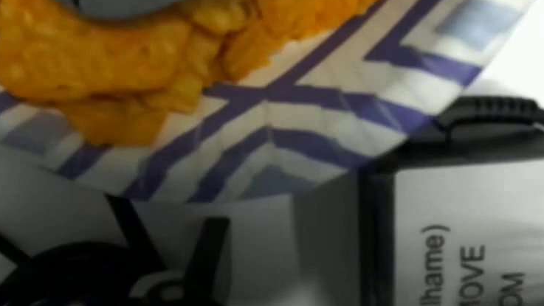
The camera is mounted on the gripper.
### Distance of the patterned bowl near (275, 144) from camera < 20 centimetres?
Yes

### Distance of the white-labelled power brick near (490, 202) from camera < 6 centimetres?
No

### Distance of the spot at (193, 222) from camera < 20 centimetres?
Yes

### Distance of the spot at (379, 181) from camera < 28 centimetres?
Yes

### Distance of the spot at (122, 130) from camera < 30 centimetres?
Yes

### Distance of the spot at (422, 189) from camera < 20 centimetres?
Yes

